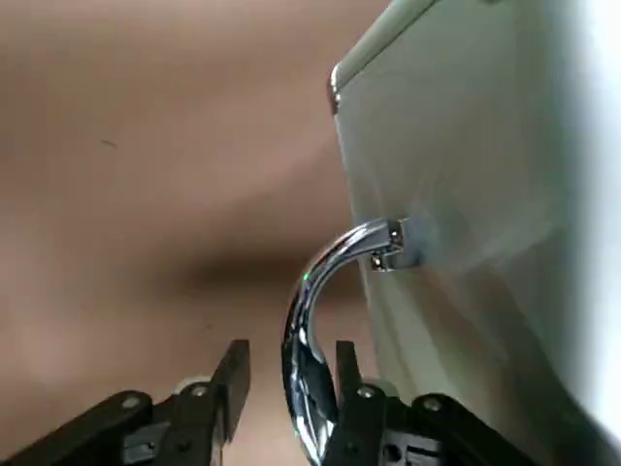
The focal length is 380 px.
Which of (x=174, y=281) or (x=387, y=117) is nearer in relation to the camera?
(x=387, y=117)

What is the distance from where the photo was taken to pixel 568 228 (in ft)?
0.28

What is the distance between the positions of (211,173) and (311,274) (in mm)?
232

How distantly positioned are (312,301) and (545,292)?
82 mm

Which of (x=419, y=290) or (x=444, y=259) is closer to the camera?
(x=444, y=259)

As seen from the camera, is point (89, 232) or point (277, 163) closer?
point (277, 163)

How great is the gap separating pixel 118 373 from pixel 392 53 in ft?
1.37

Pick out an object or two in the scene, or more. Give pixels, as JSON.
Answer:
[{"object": "wire handle", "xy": [297, 335]}]

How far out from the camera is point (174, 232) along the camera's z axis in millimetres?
365

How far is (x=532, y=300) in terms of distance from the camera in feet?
0.31

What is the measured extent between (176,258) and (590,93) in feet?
1.16

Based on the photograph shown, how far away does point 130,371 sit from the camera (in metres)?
0.40

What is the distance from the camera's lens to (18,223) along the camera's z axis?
0.38 m

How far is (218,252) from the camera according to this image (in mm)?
364

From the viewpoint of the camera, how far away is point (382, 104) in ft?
0.53

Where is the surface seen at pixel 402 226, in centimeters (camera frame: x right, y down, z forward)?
(3.5, -0.5, 14.8)

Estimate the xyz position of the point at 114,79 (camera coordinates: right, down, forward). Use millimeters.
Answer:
(-180, -145, 340)

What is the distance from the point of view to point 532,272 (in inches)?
3.70
